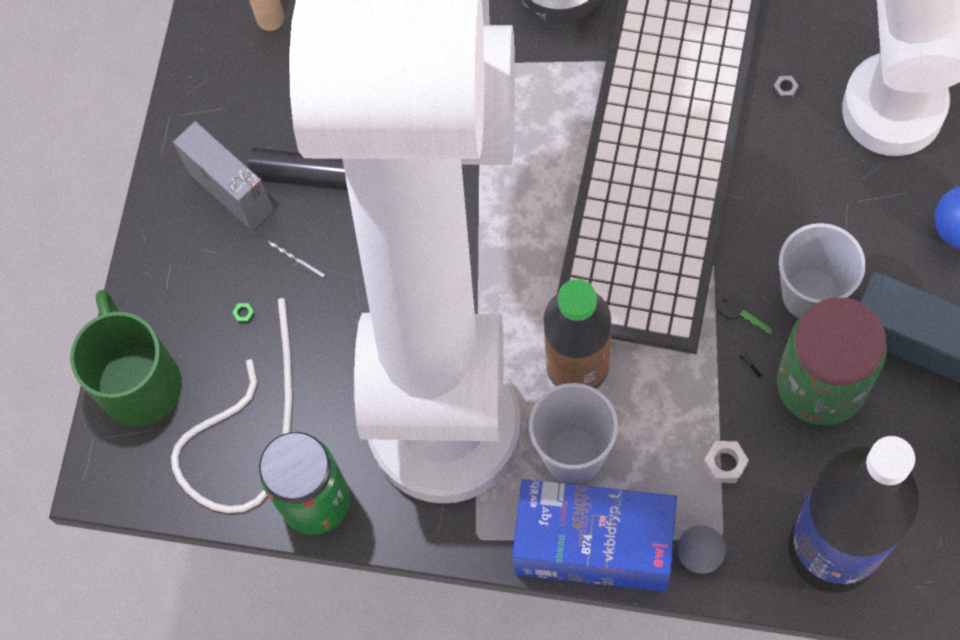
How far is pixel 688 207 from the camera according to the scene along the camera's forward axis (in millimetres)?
1593

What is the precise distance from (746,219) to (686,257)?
7.3cm

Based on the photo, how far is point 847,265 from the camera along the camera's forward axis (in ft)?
5.053

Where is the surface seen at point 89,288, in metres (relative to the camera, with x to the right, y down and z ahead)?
(-0.574, -0.046, 2.635)

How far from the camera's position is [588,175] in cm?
161.2

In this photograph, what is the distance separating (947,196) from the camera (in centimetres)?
155.7

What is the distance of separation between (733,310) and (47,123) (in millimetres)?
1479

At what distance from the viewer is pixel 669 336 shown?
1.558 meters

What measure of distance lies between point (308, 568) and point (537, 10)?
1.073 m

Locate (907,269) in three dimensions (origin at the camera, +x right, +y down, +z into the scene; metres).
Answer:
(0.378, -0.045, 1.583)

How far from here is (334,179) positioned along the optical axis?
1618 mm

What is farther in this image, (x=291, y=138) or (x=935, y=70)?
(x=291, y=138)

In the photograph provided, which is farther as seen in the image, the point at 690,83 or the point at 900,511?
the point at 690,83

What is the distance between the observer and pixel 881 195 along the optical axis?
160.7 centimetres

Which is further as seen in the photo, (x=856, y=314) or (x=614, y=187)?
(x=614, y=187)

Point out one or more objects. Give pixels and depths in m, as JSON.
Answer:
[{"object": "nut", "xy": [241, 308], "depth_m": 1.600}, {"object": "box", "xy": [223, 175], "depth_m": 1.569}]

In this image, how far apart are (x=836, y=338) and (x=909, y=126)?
10.22 inches

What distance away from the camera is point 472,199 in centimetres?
162.7
